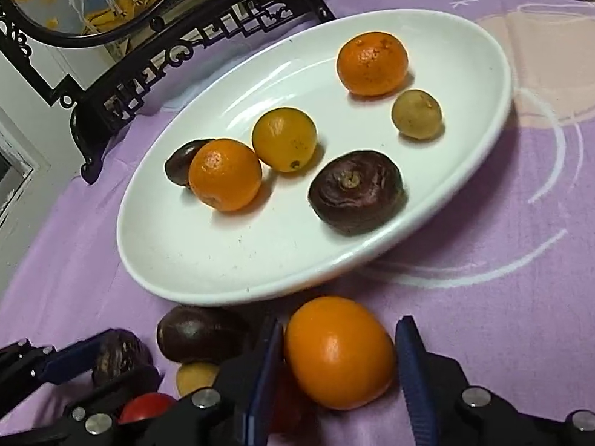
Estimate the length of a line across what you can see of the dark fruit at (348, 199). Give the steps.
True size ≈ 3.8 cm
Opposite edges: (326, 222), (390, 159)
Apparent size = √((390 - 326)² + (222 - 159)²) = 90 px
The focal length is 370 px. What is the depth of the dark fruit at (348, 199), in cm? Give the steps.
Distance from the camera = focal length · true size / apparent size = 370 · 3.8 / 90 = 15.6 cm
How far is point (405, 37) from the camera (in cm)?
23.8
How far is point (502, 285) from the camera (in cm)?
12.9
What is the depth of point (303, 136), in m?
0.19
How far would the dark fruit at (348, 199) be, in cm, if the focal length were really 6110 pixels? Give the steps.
Distance from the camera = focal length · true size / apparent size = 6110 · 3.8 / 90 = 258.0 cm
